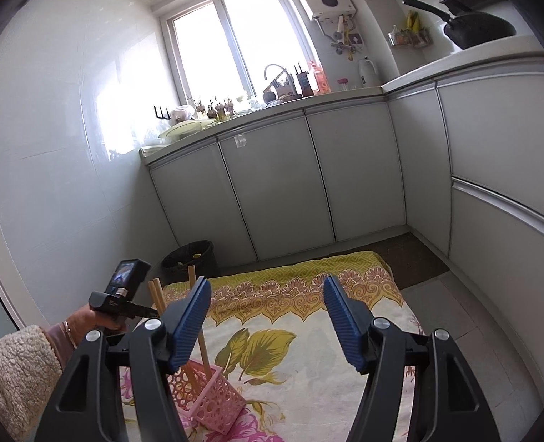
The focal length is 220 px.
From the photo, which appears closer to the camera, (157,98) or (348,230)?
(348,230)

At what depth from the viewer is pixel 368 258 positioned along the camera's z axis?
1.569ft

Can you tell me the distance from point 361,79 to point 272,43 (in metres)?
0.724

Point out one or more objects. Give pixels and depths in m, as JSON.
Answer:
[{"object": "cloth", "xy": [308, 364], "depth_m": 0.281}, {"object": "brown mat", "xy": [412, 257], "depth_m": 0.868}, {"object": "pink holder", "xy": [208, 400], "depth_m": 0.181}]

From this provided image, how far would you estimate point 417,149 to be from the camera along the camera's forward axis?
0.716 meters

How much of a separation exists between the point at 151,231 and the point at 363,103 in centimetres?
113.0

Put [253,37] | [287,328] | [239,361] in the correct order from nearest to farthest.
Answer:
[239,361]
[287,328]
[253,37]

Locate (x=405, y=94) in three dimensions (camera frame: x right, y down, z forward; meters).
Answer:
(0.522, -0.496, 0.636)

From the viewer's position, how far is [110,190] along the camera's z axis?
70.2cm

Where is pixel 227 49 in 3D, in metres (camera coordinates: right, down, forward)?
(-0.342, -1.347, 1.314)

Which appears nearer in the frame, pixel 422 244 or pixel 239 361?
pixel 239 361

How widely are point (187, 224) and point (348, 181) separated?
81.1cm

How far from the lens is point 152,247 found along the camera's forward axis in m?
0.900

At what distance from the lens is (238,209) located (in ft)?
3.362

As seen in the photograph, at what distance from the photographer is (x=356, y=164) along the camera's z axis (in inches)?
36.27

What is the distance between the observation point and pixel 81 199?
1.781 feet

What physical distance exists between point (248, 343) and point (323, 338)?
0.437 feet

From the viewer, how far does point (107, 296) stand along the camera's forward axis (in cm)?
24.8
